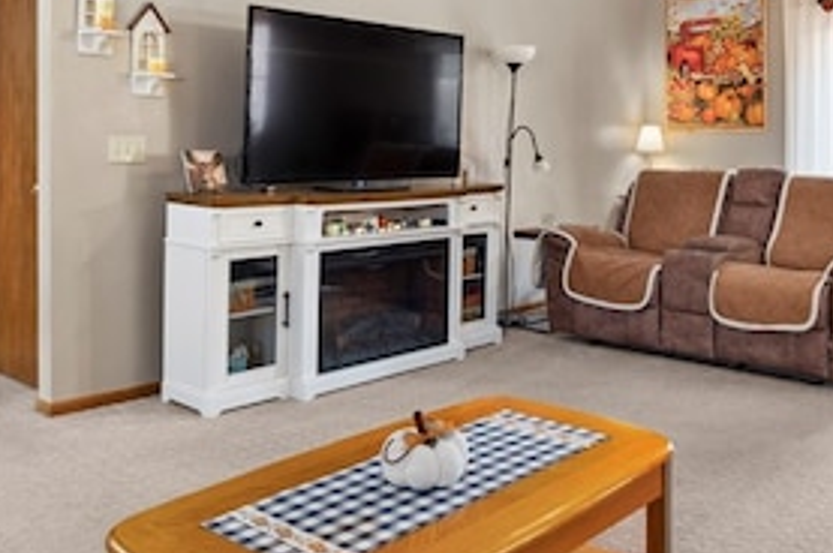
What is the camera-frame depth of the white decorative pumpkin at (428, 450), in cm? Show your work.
Opposite edges: (378, 455), (469, 455)
Physical size parallel to the image plane ≈ 18.6 cm
Apparent size = 469 - 378 = 91 px
Focal length ≈ 890 px
Depth = focal length × physical size / apparent size = 890 × 18.6 / 91 = 181.9 cm
